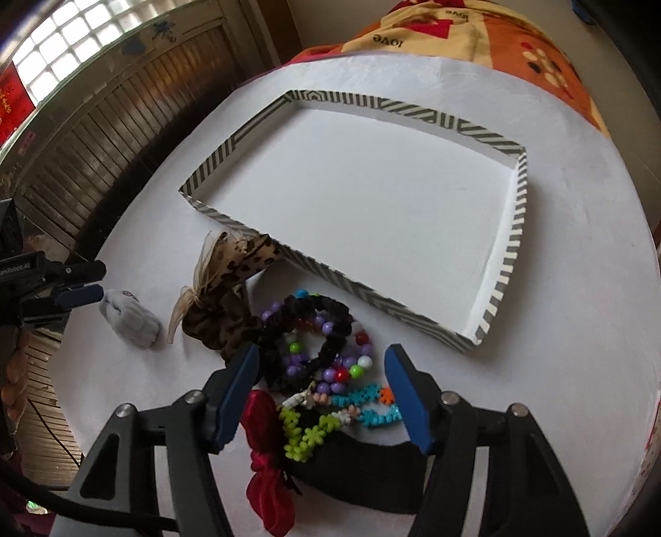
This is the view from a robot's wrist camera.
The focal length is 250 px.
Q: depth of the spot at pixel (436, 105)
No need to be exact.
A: 10 in
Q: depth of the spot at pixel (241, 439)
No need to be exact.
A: 6 in
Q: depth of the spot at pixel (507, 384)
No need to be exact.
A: 5 in
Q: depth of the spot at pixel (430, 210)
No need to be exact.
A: 8 in
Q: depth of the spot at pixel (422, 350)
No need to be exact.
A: 7 in
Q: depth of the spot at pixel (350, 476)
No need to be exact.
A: 4 in
